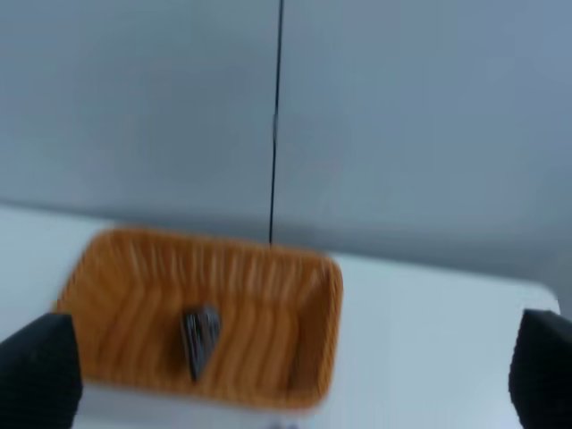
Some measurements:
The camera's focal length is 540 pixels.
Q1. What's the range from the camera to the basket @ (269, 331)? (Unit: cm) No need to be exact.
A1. ~64 cm.

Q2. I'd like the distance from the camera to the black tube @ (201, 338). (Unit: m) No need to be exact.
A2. ~0.54 m.

